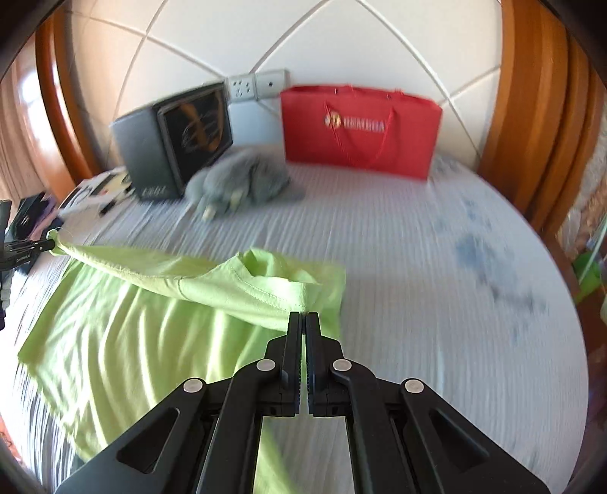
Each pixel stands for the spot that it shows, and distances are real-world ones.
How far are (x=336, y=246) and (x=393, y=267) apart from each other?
75mm

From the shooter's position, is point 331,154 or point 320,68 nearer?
point 331,154

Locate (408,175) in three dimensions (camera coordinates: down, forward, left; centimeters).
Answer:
(-15.0, 37.5, -19.4)

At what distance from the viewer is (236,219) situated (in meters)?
0.332

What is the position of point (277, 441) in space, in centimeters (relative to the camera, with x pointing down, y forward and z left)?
(15.2, 15.1, 2.0)

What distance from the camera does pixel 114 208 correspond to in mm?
408

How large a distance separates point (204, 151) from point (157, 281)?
30.9cm

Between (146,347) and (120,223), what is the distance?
30.4cm

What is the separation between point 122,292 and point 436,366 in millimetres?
382

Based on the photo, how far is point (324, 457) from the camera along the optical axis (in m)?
0.140

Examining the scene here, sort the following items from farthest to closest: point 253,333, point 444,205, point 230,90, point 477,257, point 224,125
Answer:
point 230,90
point 224,125
point 444,205
point 477,257
point 253,333

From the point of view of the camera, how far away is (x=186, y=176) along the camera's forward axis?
369 mm

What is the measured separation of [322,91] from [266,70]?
0.236 meters

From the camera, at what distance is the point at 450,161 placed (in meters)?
0.444

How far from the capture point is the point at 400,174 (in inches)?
14.86

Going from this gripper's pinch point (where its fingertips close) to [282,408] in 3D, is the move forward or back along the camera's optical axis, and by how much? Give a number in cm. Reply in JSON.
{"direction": "back", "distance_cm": 6.5}

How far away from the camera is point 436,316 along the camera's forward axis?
0.214 meters

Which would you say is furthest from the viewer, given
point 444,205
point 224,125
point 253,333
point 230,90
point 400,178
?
point 230,90

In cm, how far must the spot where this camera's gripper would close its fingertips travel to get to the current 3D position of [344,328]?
10.2

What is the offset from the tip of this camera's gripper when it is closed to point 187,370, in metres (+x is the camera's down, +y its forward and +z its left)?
(0.072, 0.061, 0.112)

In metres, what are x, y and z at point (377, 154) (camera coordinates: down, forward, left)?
(-0.179, 0.360, -0.131)

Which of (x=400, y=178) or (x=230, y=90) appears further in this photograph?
(x=230, y=90)

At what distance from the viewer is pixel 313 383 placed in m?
0.070

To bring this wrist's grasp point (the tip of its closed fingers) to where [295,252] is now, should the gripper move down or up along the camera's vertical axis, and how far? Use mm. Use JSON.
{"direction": "up", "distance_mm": 44}

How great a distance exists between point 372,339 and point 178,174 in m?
0.378

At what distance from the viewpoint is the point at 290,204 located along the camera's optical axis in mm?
344

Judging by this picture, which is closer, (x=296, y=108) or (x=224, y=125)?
(x=296, y=108)
